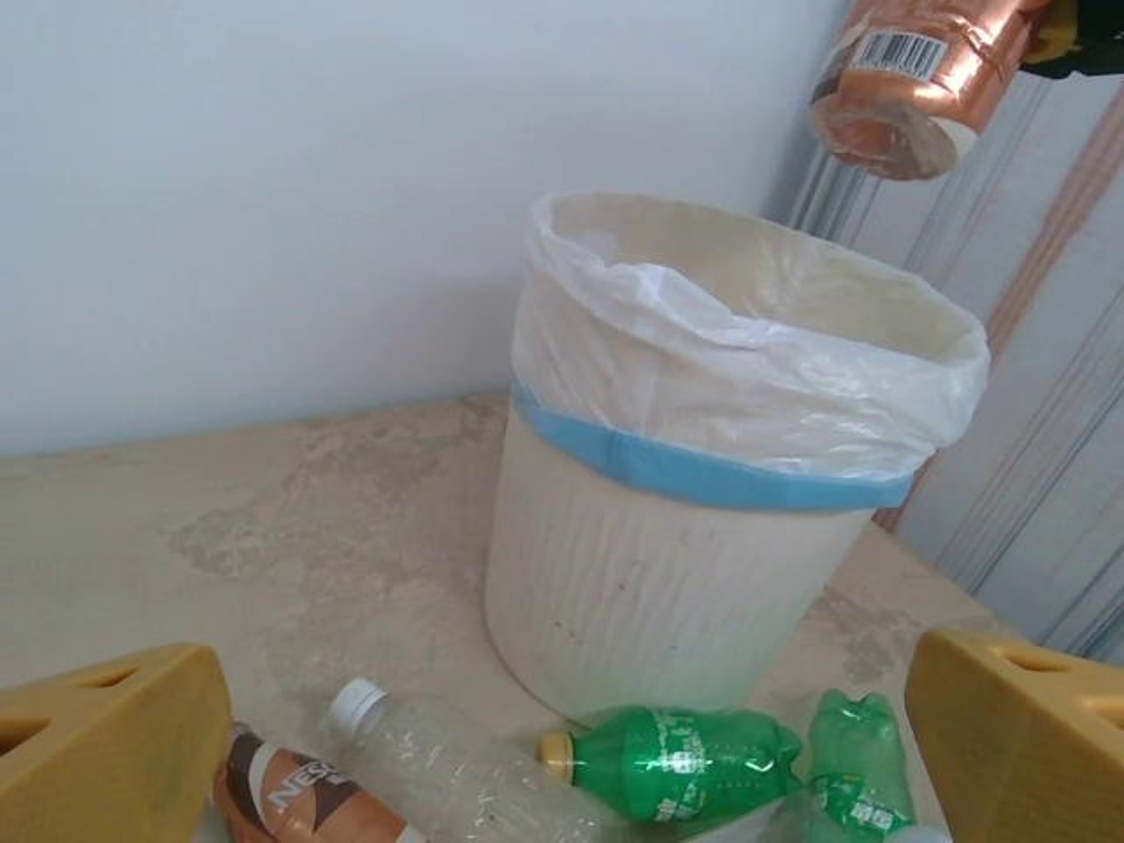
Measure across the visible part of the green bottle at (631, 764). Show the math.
Physical size ≈ 14.8 cm
Endpoints: (545, 764), (789, 764)
Size in the image = 789 − 545 = 244 px
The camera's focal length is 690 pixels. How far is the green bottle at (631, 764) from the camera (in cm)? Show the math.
Depth = focal length × physical size ÷ size in the image = 690 × 14.8 ÷ 244 = 41.9 cm
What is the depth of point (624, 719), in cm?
41.1
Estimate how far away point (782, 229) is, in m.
0.505
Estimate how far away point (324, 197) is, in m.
0.600
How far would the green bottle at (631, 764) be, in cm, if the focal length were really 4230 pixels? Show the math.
Depth = focal length × physical size ÷ size in the image = 4230 × 14.8 ÷ 244 = 256.6 cm
